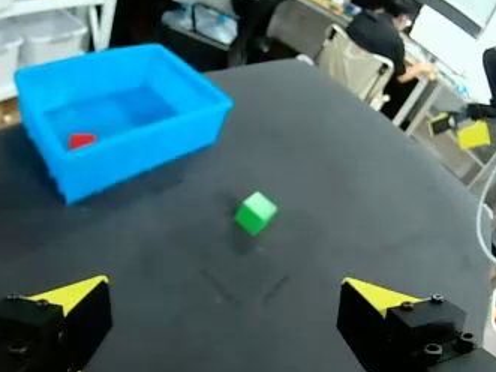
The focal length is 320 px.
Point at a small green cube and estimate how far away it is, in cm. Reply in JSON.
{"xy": [256, 212], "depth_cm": 33.1}
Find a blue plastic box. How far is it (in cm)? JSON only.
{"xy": [149, 110], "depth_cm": 44.1}
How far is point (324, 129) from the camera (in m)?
0.578
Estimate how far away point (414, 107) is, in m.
2.312
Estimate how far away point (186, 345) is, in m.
0.232
